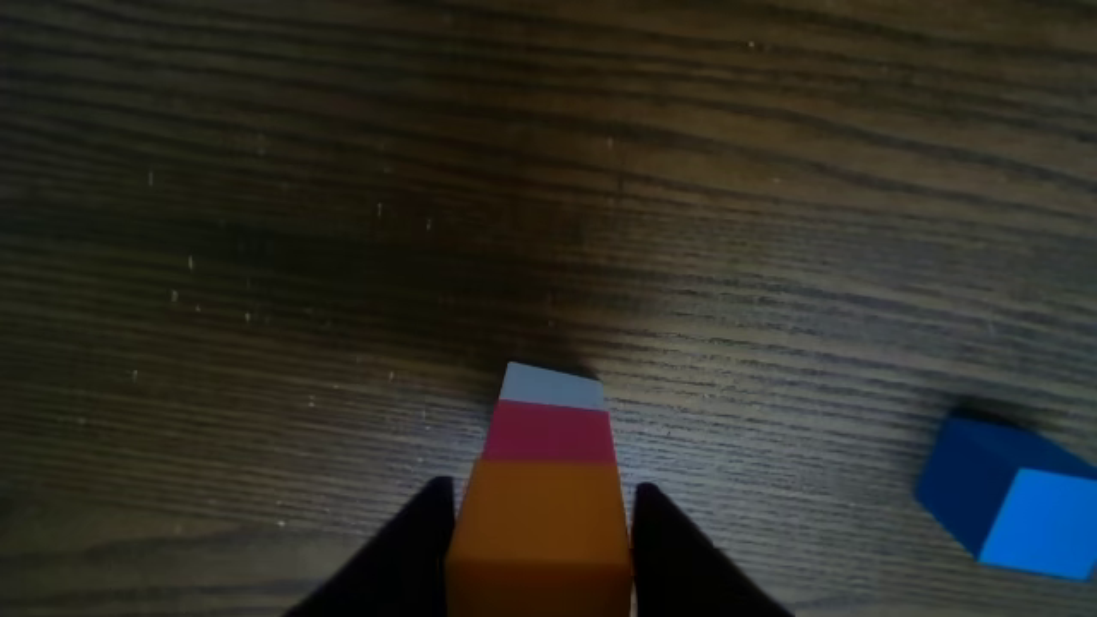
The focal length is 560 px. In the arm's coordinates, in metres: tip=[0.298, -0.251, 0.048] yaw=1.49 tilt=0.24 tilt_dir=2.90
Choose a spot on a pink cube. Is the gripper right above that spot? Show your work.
Pink cube: at (549, 434)
Going straight down, the gripper lands at: (537, 515)
Error right in the image ≈ 0.001 m
Error up in the image ≈ 0.008 m
Image right, in the arm's axes = (cos(yaw), sin(yaw)) = (cos(1.49), sin(1.49)) = (0.081, 0.997)
Image up, in the arm's axes = (-sin(yaw), cos(yaw)) = (-0.997, 0.081)
Move = error right × image right + error up × image up = 0.001 × (0.081, 0.997) + 0.008 × (-0.997, 0.081) = (-0.008, 0.002) m
Target = tip + move = (0.298, -0.251) + (-0.008, 0.002) = (0.290, -0.249) m
Length of the move = √((-0.008)² + 0.002²) = 0.008 m
Lined up (within 0.02 m)? 0.008 < 0.02, so yes
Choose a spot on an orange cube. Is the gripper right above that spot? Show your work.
Orange cube: at (535, 557)
Going straight down, the gripper lands at: (537, 515)
Error right in the image ≈ 0.000 m
Error up in the image ≈ 0.007 m (as if seen from straight overhead; perspective puts the point's pixel below the landing spot)
Image right, in the arm's axes = (cos(yaw), sin(yaw)) = (cos(1.49), sin(1.49)) = (0.081, 0.997)
Image up, in the arm's axes = (-sin(yaw), cos(yaw)) = (-0.997, 0.081)
Move = error right × image right + error up × image up = 0.000 × (0.081, 0.997) + 0.007 × (-0.997, 0.081) = (-0.007, 0.001) m
Target = tip + move = (0.298, -0.251) + (-0.007, 0.001) = (0.291, -0.250) m
Length of the move = √((-0.007)² + 0.001²) = 0.007 m
Lined up (within 0.02 m)? 0.007 < 0.02, so yes
